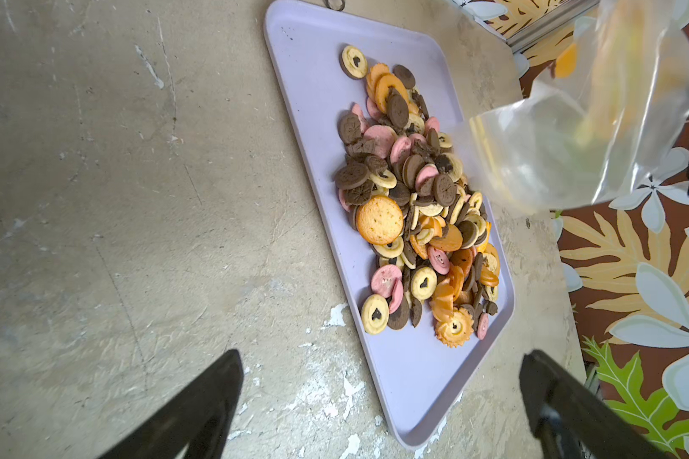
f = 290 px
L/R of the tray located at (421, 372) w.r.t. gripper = right
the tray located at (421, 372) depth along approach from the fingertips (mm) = 119
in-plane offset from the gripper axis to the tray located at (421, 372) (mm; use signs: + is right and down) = (37, 175)
